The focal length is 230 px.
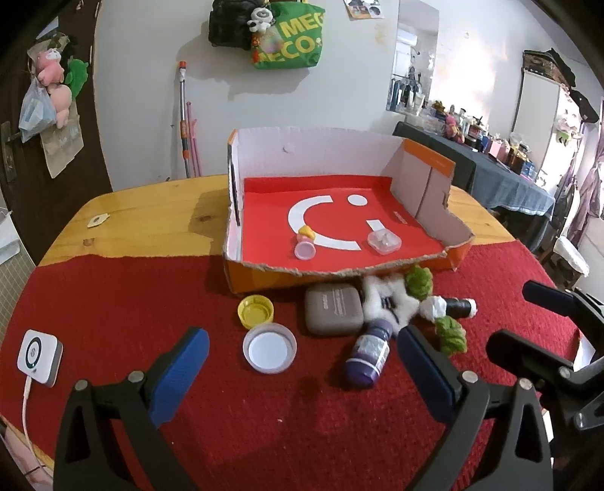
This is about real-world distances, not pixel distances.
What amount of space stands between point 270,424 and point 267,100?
51.71 inches

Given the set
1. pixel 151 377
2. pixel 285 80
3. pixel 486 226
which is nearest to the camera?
pixel 151 377

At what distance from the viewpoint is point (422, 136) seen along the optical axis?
0.963 meters

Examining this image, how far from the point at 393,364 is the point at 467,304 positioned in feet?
0.315

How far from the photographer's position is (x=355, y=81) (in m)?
0.974

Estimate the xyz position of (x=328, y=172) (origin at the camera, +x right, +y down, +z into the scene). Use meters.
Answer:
(0.042, -0.148, 0.359)

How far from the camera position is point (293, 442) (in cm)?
12.3

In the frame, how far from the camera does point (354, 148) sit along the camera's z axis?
0.339 m

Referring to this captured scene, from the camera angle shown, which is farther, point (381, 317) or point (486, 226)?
point (486, 226)

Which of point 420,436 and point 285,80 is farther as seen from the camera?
point 285,80

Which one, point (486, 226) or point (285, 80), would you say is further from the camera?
point (285, 80)

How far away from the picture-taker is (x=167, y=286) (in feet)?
0.702

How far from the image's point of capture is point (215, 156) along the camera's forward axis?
116.7 cm

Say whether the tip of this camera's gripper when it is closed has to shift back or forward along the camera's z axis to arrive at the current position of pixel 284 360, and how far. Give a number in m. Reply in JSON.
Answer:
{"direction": "forward", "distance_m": 0.035}

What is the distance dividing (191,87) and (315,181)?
3.630 feet

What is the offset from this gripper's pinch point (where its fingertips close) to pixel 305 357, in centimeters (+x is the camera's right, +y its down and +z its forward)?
(0.2, 4.2, 4.3)

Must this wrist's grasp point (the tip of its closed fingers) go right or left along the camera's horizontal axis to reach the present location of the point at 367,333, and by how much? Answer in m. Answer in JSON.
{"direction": "right", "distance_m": 0.050}

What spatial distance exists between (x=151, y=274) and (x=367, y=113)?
1.372 meters

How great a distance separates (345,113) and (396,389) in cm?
135.8

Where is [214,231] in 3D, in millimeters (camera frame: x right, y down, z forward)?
(-117, -41, 292)

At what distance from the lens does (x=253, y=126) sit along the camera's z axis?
1.091 metres

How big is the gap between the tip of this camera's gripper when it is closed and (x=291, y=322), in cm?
7.0

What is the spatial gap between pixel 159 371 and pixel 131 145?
1.527 metres

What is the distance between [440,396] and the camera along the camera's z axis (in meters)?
0.061

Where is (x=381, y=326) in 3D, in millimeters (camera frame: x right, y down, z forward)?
(63, 52, 173)

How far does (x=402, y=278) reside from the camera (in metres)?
0.214

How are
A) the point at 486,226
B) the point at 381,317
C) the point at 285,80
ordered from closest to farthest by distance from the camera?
the point at 381,317 < the point at 486,226 < the point at 285,80
